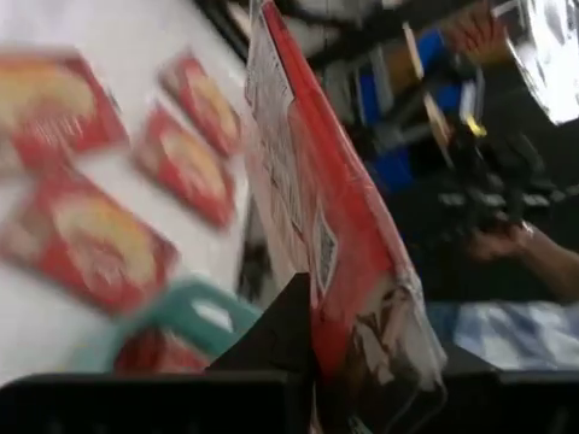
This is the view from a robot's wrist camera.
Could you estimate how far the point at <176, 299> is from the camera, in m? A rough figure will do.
Close to 0.33 meters.
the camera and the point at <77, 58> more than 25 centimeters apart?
yes
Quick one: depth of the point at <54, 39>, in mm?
Close to 401 millimeters.
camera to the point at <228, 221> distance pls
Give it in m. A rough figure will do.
That's 0.54 meters.
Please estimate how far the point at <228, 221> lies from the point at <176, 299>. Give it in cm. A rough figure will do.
About 22 centimeters, straight-line.
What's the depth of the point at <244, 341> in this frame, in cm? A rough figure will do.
That's 7 centimeters.
